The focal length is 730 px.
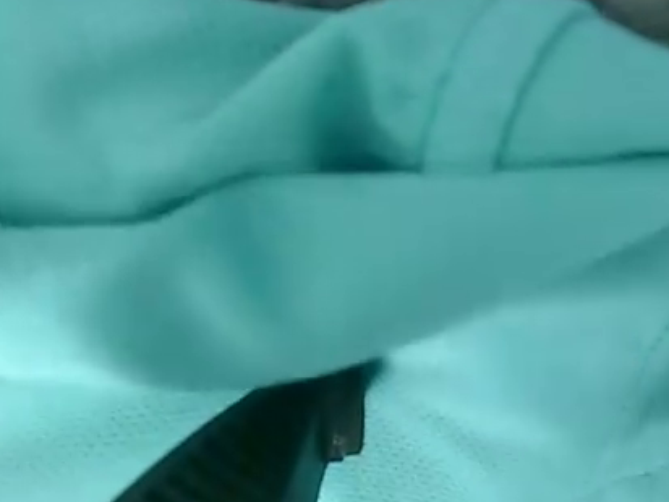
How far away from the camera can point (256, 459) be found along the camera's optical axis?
0.331 feet

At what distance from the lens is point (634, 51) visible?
0.271ft

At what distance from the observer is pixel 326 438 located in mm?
117

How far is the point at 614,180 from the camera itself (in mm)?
91

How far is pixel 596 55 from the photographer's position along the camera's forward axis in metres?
0.083

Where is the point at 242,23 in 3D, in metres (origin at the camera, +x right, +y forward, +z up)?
(-0.010, 0.085, 0.026)

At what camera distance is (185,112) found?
91mm

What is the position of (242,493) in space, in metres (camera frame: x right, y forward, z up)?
(-0.012, 0.095, -0.031)

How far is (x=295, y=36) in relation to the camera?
8.6 cm

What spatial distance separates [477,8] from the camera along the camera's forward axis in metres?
0.083
